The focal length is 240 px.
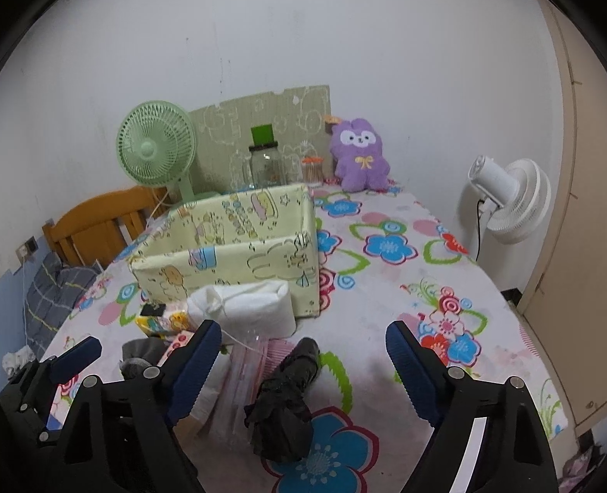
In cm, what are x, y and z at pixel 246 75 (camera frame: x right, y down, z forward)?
(-15.9, -48.5, 53.3)

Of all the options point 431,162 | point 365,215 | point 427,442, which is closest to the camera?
point 427,442

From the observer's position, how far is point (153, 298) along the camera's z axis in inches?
8.72

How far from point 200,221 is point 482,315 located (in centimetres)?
39.8

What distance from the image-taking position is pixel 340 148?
0.557 m

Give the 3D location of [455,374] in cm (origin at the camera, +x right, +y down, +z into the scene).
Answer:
(5.4, 4.4, 6.2)

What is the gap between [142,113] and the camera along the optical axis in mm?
382

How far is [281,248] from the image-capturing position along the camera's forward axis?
19.3 cm

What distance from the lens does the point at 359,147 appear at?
0.536m

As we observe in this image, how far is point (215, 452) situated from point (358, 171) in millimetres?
567

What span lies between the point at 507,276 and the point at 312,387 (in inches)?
49.88

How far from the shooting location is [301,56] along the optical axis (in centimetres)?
50.5

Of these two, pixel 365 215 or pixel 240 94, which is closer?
pixel 365 215

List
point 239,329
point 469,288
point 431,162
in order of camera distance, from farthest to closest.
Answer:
1. point 431,162
2. point 469,288
3. point 239,329

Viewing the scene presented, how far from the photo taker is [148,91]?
1.704 ft

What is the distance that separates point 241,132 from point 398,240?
0.534 m

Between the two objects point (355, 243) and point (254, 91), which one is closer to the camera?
point (355, 243)

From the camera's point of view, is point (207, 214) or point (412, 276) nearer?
point (412, 276)

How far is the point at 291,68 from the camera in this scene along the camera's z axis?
0.526 m

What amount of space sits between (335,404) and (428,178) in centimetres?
73.7

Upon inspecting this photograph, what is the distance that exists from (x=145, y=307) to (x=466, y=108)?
36.67 inches

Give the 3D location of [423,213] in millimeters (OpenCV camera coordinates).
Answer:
(237, -68, 427)

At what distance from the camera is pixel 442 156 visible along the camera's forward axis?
63.8 centimetres
